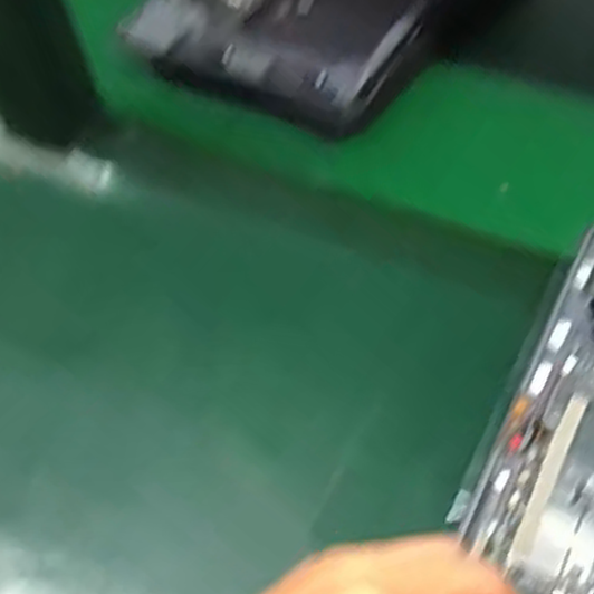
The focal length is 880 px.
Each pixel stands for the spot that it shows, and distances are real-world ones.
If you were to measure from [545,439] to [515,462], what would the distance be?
1.7cm

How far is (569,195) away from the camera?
19.94 inches

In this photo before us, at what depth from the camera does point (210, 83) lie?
55.6 centimetres

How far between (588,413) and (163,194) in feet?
0.879

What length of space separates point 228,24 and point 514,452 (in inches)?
14.16

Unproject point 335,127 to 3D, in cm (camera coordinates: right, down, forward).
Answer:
(2.4, -9.7, 52.7)

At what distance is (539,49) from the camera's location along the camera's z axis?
0.696 m

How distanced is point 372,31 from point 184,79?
0.381 feet

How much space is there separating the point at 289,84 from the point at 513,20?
22.6cm

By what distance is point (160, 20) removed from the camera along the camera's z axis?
603 mm

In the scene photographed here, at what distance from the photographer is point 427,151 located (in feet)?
1.695

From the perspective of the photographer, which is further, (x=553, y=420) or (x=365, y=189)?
(x=365, y=189)

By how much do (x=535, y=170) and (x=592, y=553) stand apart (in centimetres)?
25.2

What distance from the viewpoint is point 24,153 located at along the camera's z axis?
1.843 ft

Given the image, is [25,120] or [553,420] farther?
[25,120]

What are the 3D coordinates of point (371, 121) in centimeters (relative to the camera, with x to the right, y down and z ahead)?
(4.6, -10.3, 53.6)

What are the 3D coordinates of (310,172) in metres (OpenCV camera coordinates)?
(0.010, -0.070, 0.518)

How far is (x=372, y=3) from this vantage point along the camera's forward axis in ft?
1.871

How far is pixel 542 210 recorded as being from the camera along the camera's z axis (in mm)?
502

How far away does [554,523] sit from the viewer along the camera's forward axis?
1.080 feet
